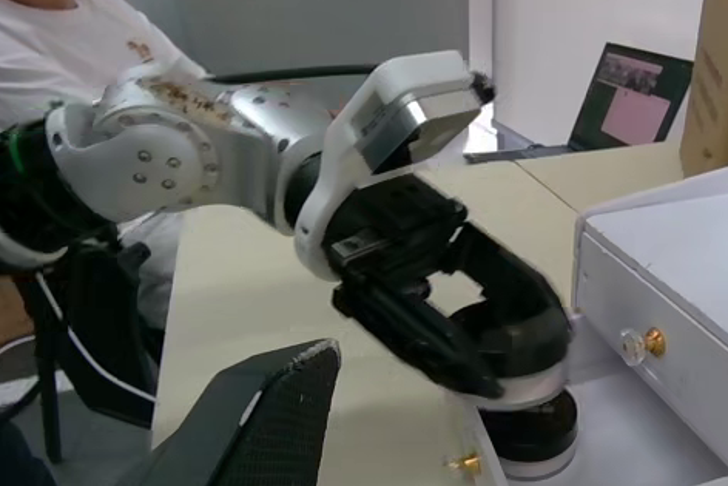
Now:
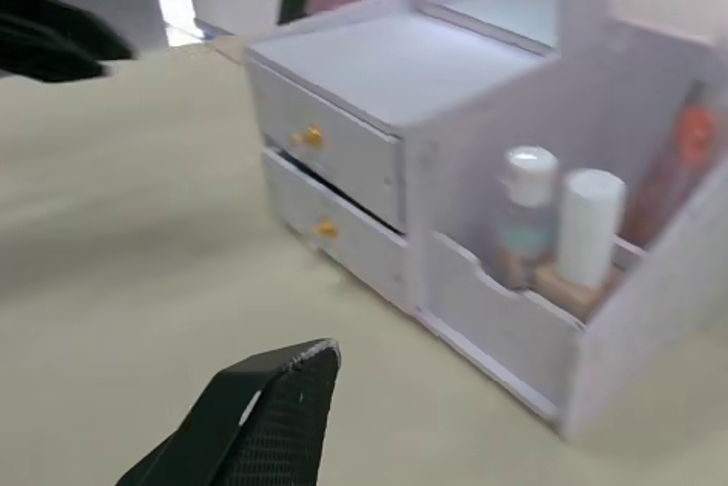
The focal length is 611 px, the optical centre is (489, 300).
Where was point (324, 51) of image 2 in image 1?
[669, 233]
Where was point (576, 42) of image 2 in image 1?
out of view
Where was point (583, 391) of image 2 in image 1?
out of view
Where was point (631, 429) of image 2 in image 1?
out of view
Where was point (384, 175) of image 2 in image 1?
out of view
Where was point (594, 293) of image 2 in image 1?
out of view
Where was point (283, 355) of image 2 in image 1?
on the gripper
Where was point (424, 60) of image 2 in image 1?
out of view
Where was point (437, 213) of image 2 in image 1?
out of view
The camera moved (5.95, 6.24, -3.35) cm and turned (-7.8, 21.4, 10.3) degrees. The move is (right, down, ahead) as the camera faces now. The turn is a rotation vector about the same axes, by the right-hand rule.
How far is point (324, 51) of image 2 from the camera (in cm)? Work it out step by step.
Match in image 1: (669, 233)
Lens distortion: small
Corrected for the turn = (669, 233) rotated by (7.8, -21.4, -10.3) degrees = (416, 140)
Parallax in x = 416 - 324 = 92 px
Pixels from centre = 416 - 489 = -73 px
Depth = (focal length × move right - pixels from centre × move ahead) / parallax = (611 × 5.95 - (-73) × (-3.35)) / 92 = (3635.45 - 244.55) / 92 = 3390.9 / 92 = 36.9 cm
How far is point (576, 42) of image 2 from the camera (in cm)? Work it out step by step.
Match in image 1: out of view, so can't triangulate
Depth by eye ≈ 33.2 cm
